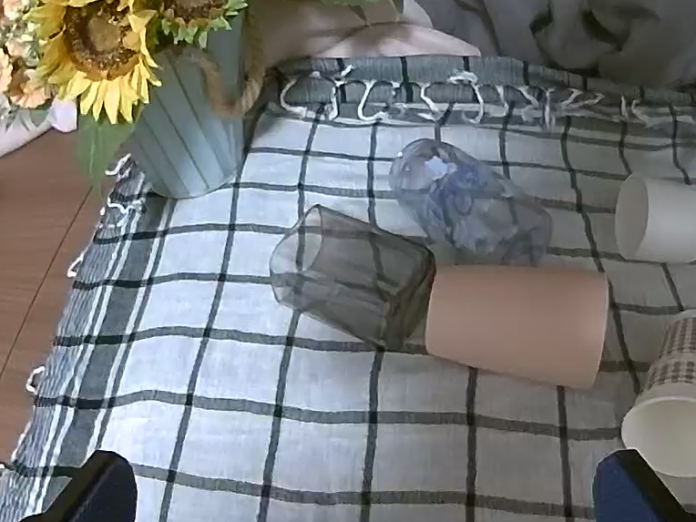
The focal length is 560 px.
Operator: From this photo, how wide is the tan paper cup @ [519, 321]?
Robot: roughly 6.5cm
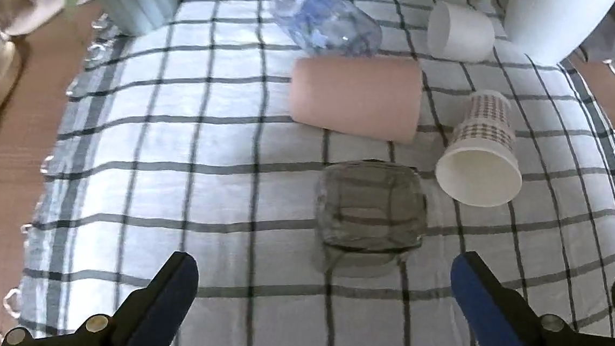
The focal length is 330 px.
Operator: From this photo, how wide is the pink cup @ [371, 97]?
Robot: roughly 6.5cm
